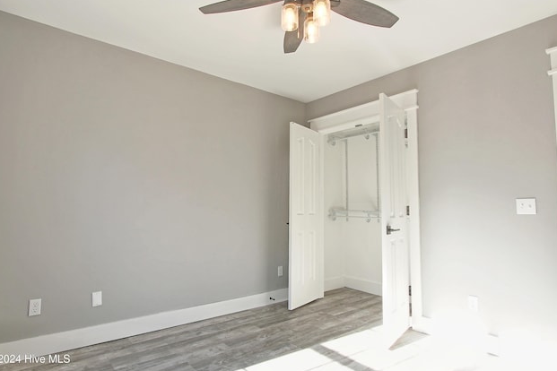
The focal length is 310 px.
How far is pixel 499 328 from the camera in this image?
2455 millimetres

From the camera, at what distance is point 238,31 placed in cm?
255

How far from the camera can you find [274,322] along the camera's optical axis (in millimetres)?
3117

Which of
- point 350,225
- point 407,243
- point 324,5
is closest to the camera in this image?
point 324,5

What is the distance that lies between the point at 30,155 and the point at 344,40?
105 inches

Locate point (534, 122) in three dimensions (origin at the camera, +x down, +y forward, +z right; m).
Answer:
(-0.47, 2.36, 1.91)

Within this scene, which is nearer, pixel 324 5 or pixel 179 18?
pixel 324 5

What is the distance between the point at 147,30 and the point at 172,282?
2245 millimetres

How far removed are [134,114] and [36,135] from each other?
770mm

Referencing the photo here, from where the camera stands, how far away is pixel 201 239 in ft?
10.6

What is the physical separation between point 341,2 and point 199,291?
2786mm

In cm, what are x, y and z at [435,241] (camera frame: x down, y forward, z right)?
(51, 287, 142)

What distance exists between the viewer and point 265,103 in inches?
151

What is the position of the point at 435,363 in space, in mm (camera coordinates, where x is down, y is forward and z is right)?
(1303, 2313, 1148)

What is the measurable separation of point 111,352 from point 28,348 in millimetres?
567

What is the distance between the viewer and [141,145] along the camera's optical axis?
2885 millimetres

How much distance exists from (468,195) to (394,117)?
917mm

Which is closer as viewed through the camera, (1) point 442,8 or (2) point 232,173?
(1) point 442,8

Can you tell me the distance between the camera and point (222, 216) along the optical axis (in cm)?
339

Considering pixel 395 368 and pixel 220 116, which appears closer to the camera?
pixel 395 368

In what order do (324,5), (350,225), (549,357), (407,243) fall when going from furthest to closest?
1. (350,225)
2. (407,243)
3. (549,357)
4. (324,5)

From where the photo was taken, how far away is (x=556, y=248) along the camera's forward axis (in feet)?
7.31

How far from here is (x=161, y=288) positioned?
9.63ft
